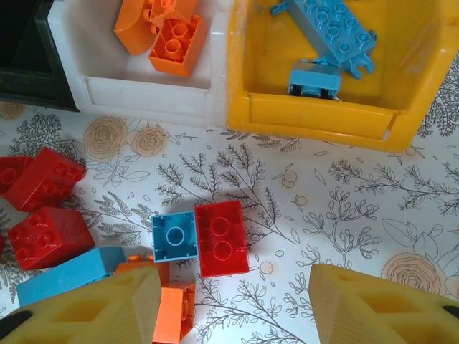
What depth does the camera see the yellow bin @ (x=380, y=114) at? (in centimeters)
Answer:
About 17.2 centimeters from the camera.
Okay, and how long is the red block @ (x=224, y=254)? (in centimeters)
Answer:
About 4.6 centimeters.
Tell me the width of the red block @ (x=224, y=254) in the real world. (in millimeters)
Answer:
Just about 32 millimeters.
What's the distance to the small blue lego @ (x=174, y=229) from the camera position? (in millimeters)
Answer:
194 millimeters or so.
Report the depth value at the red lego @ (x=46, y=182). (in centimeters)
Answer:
20.7 centimeters.
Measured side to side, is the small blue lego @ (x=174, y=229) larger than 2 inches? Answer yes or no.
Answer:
No.
